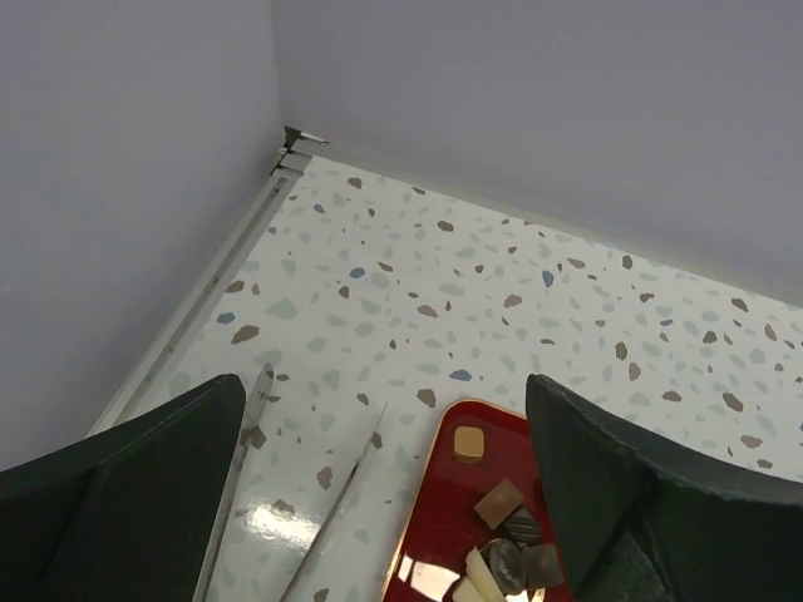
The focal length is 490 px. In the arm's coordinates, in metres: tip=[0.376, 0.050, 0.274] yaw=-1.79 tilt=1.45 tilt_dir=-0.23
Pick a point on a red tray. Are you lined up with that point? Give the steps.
Red tray: at (444, 527)
Where the gripper would land, going straight down: (356, 538)
Offset right in the image ≈ 0.067 m
Offset up in the image ≈ 0.009 m
Image right, in the arm's axes = (cos(yaw), sin(yaw)) = (cos(-1.79), sin(-1.79)) = (-0.217, -0.976)
Image up, in the arm's axes = (-sin(yaw), cos(yaw)) = (0.976, -0.217)
Move = offset right × image right + offset up × image up = 0.067 × (-0.217, -0.976) + 0.009 × (0.976, -0.217) = (-0.006, -0.067) m
Goal = tip + move = (0.376, 0.050) + (-0.006, -0.067) = (0.370, -0.017) m
Distance to move = √((-0.006)² + (-0.067)²) = 0.067 m
Lined up (within 0.02 m)? 0.067 ≥ 0.02, so no
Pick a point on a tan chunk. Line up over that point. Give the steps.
Tan chunk: at (503, 498)
Where the gripper would land, going straight down: (356, 538)
Offset right in the image ≈ 0.109 m
Offset up in the image ≈ 0.027 m
Image right, in the arm's axes = (cos(yaw), sin(yaw)) = (cos(-1.79), sin(-1.79)) = (-0.217, -0.976)
Image up, in the arm's axes = (-sin(yaw), cos(yaw)) = (0.976, -0.217)
Move = offset right × image right + offset up × image up = 0.109 × (-0.217, -0.976) + 0.027 × (0.976, -0.217) = (0.003, -0.112) m
Goal = tip + move = (0.376, 0.050) + (0.003, -0.112) = (0.379, -0.062) m
Distance to move = √(0.003² + (-0.112)²) = 0.112 m
Lined up before the move (within 0.02 m)? 0.112 ≥ 0.02, so no
